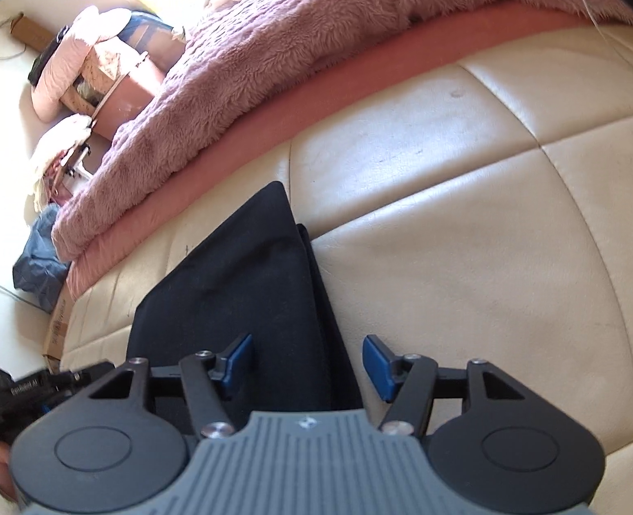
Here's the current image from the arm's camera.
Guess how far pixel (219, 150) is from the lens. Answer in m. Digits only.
0.392
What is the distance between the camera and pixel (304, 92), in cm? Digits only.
33.7
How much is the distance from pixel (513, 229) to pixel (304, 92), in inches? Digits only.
11.7
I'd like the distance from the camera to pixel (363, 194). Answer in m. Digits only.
0.217
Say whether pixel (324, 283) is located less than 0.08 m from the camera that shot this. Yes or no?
no
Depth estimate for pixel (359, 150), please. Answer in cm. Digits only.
24.2
